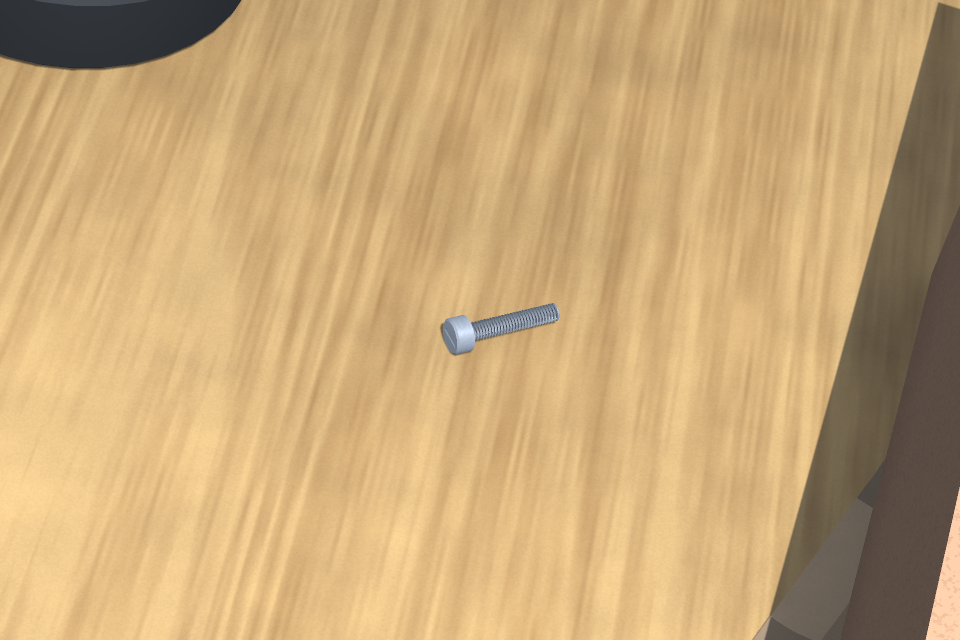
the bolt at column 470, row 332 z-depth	845 mm
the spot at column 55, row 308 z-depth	839 mm
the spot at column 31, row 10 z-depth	886 mm
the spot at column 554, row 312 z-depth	860 mm
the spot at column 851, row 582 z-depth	814 mm
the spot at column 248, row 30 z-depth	935 mm
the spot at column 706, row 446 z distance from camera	843 mm
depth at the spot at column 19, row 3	885 mm
